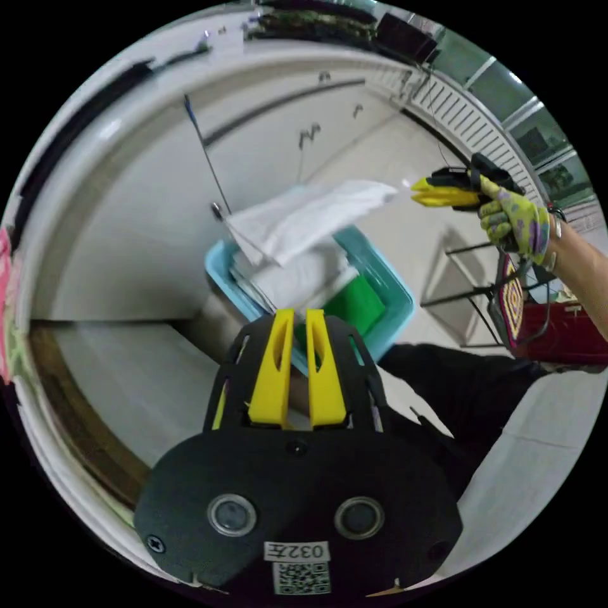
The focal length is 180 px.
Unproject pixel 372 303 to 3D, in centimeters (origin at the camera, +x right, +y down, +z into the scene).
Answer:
(23.5, -2.7, 59.0)

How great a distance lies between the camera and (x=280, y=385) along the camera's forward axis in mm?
71

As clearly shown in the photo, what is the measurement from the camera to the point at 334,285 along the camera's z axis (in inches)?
23.05

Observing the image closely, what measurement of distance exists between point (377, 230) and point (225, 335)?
93.3cm

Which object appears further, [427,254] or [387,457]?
[427,254]

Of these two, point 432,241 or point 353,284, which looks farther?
point 432,241

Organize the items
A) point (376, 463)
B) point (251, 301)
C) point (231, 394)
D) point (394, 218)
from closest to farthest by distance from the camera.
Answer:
point (376, 463), point (231, 394), point (251, 301), point (394, 218)

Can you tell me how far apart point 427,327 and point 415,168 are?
1.14 m

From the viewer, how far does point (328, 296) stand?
1.920 feet

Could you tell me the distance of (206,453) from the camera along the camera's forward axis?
1.65 inches

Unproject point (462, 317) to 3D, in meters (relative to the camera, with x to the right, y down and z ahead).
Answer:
(1.050, 0.040, 0.913)

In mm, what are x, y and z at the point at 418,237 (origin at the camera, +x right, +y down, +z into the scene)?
(679, -437, 884)

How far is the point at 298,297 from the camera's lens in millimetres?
578

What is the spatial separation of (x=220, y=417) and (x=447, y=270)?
1299 millimetres

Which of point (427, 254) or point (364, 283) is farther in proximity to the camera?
point (427, 254)

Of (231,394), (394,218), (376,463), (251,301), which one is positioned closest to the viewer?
(376,463)

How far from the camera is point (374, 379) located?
0.07 meters

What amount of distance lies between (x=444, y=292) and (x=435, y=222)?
1.517 ft

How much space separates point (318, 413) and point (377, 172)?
4.271 ft

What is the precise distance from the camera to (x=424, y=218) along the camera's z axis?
0.89 meters

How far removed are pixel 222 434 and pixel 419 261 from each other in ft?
3.70

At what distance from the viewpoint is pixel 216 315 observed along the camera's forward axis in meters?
0.77

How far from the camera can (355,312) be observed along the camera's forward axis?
58.6cm
